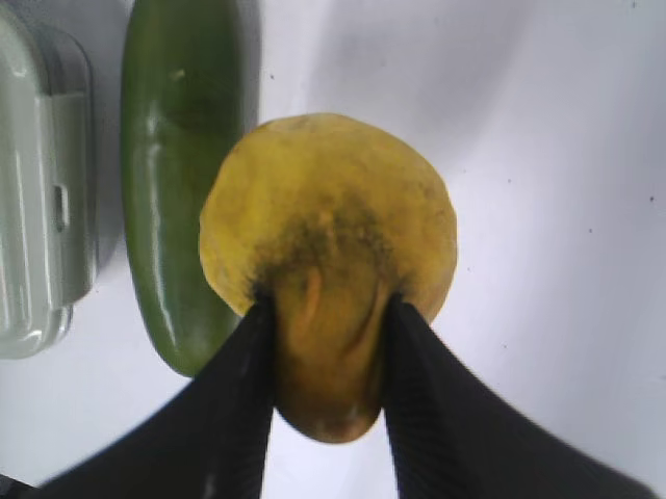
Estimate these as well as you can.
[request] Which of the point at column 129, row 108 and the point at column 483, row 309 is at the front, depth-wise?
a) the point at column 483, row 309
b) the point at column 129, row 108
[reply] b)
[request] So which is further, the point at column 590, row 371 or the point at column 157, row 186?
a) the point at column 157, row 186
b) the point at column 590, row 371
[reply] b)
[request] Quick one: the point at column 577, row 264 nearer the lens than the point at column 302, row 215?
a) No
b) Yes
[reply] a)
[request] What's the range from the camera to the point at column 546, row 153?
a) 9 cm
b) 13 cm
c) 21 cm
[reply] c)
[request] How far is the point at column 157, row 186 located from the point at column 302, row 215?
a) 17 cm
b) 7 cm
c) 11 cm
[reply] c)
